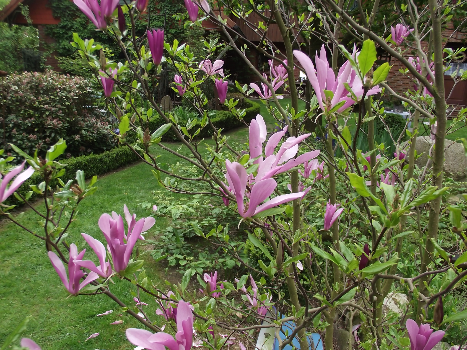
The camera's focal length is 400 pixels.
How far is the young leaf seen at (367, 56) from me, looking through this camera in cm?
53.7
Which is the more distant of the point at (123, 250) and the point at (101, 6)?
point at (101, 6)
Compared with the point at (37, 165), is the magnolia bud seen at (121, 20) closer to the camera? (Y/N)
N.
is the camera less than 130 cm away from the pink magnolia flower seen at (331, 82)
(Y/N)
Y.
Please tell me the depth of the point at (118, 256) as seen from the camera. Give it in cm.
63.0
Find the distance between the magnolia bud seen at (121, 20) and the pink magnolia flower seen at (331, 82). Give it in cm.
44.0
